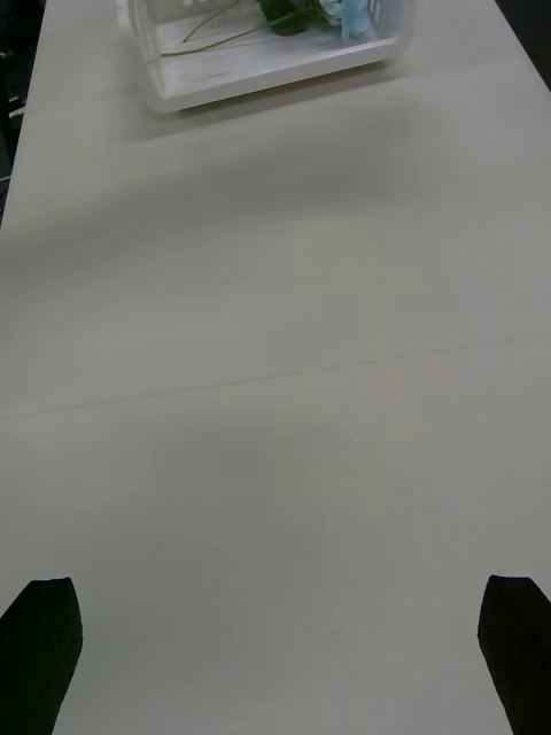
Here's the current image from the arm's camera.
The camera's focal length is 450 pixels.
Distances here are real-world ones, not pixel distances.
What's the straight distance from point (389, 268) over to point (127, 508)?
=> Around 0.356 m
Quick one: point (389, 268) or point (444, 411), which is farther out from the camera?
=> Point (389, 268)
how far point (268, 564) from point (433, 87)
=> Around 0.625 m
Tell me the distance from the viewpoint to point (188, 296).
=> Around 0.500 m
